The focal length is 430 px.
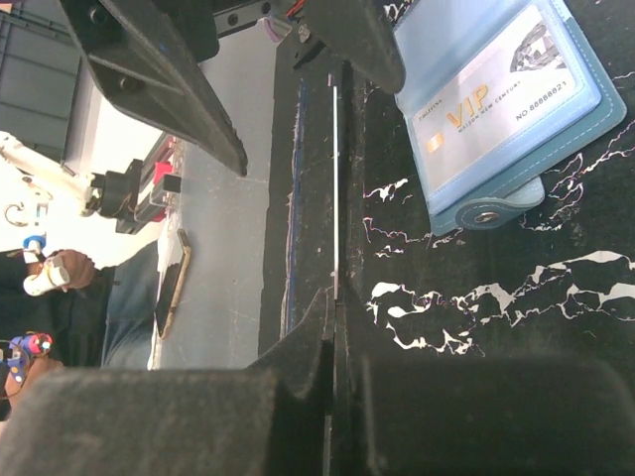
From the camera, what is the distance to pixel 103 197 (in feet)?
3.299

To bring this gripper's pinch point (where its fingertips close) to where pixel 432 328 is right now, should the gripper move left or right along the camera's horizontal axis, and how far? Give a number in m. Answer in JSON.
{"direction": "right", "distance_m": 0.055}

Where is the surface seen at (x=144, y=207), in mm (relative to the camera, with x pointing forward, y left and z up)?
(932, 365, 64)

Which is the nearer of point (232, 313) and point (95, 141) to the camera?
point (232, 313)

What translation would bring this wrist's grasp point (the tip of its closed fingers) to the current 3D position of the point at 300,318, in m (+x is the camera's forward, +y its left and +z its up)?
(0.208, 0.021, -0.046)

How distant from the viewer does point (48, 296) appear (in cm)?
112.3

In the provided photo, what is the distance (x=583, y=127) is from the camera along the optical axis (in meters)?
0.167

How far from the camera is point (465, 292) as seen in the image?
21.4cm

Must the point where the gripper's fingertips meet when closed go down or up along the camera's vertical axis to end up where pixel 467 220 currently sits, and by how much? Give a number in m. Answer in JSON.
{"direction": "up", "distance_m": 0.029}

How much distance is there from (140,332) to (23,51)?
5.712 feet

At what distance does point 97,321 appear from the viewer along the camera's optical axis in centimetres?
111.9

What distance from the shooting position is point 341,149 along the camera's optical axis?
1.114 feet

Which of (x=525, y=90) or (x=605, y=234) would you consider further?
(x=525, y=90)

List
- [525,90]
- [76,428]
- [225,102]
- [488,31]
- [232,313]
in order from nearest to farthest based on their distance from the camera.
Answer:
[76,428] → [525,90] → [488,31] → [232,313] → [225,102]

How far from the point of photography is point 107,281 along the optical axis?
1195mm

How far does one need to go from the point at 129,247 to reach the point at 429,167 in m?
1.096

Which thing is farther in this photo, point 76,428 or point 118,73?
point 118,73

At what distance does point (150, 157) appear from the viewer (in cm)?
95.4

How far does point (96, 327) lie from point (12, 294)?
21.2 centimetres

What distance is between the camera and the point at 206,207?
62.2 centimetres

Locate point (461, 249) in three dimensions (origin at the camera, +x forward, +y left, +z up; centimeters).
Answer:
(22.0, -7.5, -0.6)

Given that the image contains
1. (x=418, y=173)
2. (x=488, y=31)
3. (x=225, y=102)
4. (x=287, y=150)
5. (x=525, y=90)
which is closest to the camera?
(x=525, y=90)

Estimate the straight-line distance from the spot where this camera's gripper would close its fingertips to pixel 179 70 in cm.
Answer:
9.8

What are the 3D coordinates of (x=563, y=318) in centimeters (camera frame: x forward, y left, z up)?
(17.0, -10.1, -3.3)

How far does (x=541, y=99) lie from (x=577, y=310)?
0.092 metres

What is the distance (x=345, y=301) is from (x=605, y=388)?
9.5cm

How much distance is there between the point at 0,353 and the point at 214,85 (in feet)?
2.565
